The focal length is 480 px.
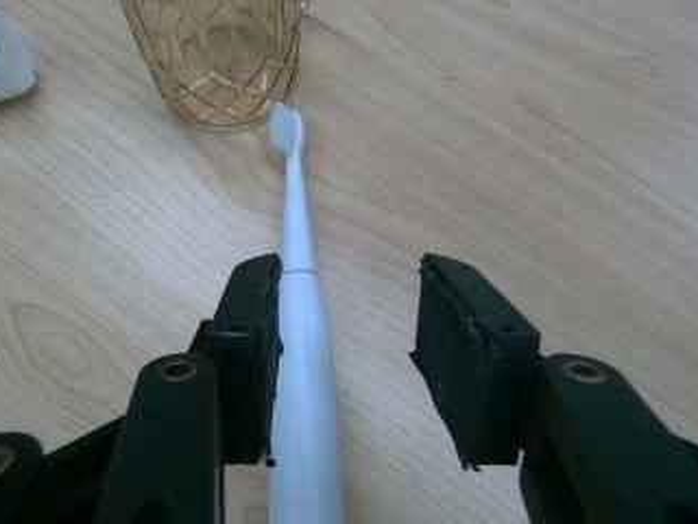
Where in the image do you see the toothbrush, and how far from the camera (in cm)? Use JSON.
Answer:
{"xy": [299, 243], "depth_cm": 19.8}

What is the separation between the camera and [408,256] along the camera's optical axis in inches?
8.20

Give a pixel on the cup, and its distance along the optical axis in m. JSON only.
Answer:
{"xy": [214, 57], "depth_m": 0.185}

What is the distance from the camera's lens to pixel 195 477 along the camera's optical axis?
0.050m

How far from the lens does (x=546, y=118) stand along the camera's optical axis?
0.241 meters

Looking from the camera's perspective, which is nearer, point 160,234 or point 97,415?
point 97,415

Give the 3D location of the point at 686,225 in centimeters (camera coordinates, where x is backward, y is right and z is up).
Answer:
(-22.3, 14.9, 1.6)

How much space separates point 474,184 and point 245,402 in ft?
0.579

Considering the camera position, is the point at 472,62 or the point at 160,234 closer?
the point at 160,234

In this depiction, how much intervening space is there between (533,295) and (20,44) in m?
0.264

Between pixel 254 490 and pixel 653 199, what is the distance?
213 mm

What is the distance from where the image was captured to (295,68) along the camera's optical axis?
0.225m

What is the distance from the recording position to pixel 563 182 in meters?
0.228

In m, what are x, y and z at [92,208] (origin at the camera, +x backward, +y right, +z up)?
(-0.206, -0.117, 0.024)

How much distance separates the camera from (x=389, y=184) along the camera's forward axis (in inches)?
8.69

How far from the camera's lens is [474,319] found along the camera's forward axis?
79 mm

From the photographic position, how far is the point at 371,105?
0.237 metres

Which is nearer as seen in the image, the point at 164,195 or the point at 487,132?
the point at 164,195

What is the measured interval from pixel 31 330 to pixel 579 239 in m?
0.236
